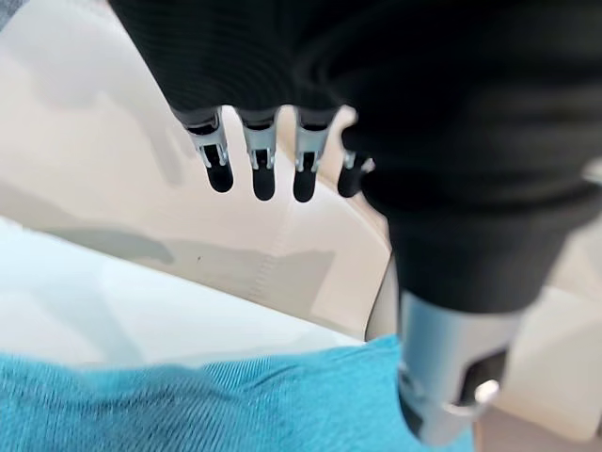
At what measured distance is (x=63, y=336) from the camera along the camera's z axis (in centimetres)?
16.0

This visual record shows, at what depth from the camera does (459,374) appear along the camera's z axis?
0.064 m

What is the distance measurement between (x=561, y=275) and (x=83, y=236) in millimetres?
614

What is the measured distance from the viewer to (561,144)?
4.5 cm

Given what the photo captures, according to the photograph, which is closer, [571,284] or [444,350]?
[444,350]

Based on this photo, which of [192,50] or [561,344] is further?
[561,344]

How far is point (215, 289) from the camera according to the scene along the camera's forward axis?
0.304 m

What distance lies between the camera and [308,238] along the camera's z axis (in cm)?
37.9

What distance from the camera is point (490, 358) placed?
6.2 centimetres

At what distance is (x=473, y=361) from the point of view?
0.062 metres

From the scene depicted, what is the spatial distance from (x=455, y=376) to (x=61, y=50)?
30.9 centimetres

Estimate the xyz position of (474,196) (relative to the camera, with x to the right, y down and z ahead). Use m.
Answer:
(0.029, -0.008, 0.050)

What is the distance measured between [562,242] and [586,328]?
21.76 inches

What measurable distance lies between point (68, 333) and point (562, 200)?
0.704 ft

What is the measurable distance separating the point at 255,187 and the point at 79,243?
15.3cm

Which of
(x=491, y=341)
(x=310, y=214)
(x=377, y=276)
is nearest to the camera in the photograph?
(x=491, y=341)

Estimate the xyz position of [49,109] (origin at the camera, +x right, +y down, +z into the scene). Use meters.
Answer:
(-0.183, -0.096, 0.210)

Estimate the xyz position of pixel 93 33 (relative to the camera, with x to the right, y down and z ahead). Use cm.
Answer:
(-16.0, -15.9, 22.1)

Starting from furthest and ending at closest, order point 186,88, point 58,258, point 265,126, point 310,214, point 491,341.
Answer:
point 310,214 > point 58,258 > point 265,126 > point 186,88 > point 491,341

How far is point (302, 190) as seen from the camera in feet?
0.600

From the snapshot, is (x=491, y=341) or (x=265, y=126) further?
(x=265, y=126)

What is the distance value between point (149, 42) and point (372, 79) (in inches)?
2.03

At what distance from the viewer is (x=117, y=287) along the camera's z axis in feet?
0.676
